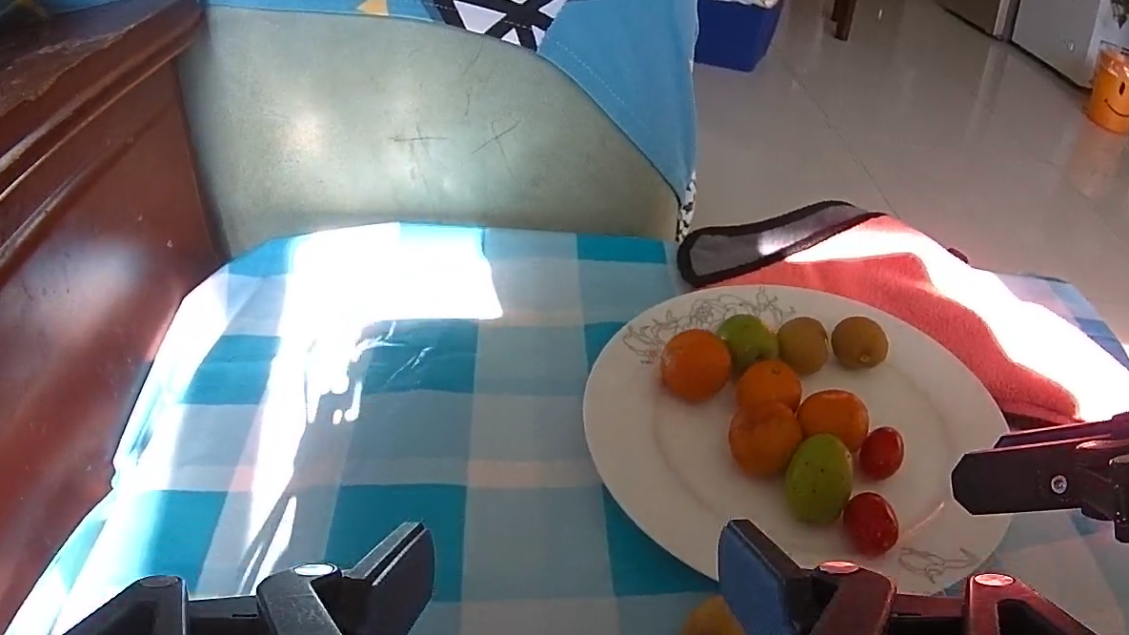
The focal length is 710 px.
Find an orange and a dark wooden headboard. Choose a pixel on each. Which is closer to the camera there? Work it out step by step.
Orange: at (697, 362), depth ~ 32.0 cm
Dark wooden headboard: at (4, 276), depth ~ 21.3 cm
Comparison: 21.3 < 32.0
Closer: dark wooden headboard
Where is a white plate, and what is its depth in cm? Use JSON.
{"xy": [660, 453], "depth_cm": 30.0}
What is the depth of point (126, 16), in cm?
28.4
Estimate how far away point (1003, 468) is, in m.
0.17
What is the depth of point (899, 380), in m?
0.34
